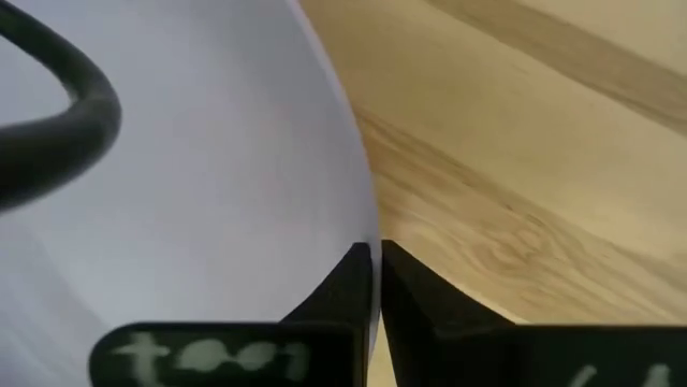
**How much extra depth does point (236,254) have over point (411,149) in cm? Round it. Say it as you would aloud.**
Three centimetres.

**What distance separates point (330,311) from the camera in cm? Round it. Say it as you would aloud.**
Six centimetres.

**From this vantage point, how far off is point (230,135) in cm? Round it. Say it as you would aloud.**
Fifteen centimetres.

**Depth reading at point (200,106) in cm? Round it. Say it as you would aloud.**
Fifteen centimetres.

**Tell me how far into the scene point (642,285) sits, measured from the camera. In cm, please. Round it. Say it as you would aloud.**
Thirteen centimetres.

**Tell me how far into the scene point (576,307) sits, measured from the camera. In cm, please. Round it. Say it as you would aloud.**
Fourteen centimetres.

